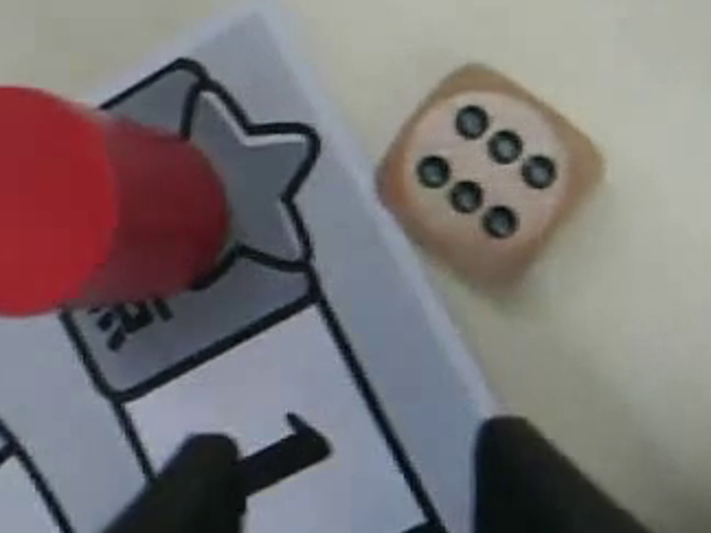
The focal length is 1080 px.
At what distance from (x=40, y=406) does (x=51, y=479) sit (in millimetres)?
15

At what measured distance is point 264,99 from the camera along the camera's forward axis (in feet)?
0.68

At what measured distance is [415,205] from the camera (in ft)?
0.57

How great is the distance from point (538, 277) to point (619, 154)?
26 millimetres

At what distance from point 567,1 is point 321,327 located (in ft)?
0.25

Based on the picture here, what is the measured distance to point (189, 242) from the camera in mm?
187

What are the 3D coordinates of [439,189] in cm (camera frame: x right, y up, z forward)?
(1.3, 1.2, 17.2)

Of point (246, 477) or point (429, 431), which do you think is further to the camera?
point (429, 431)

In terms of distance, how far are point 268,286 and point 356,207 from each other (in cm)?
2.3

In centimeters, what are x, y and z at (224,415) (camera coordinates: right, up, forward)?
(-2.5, -2.9, 20.8)

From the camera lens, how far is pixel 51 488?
0.21 m

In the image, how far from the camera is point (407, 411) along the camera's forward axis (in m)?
0.20

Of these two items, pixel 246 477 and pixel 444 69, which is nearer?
pixel 246 477

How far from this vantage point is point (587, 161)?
0.17 m

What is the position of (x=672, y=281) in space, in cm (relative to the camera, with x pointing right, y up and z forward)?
(5.6, -0.3, 19.6)

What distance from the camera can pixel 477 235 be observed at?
171 millimetres

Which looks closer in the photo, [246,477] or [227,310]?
[246,477]

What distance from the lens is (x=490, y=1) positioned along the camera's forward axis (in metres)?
0.20

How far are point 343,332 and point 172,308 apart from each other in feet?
0.11

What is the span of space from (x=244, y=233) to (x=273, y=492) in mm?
50

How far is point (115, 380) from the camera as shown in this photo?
0.695 ft
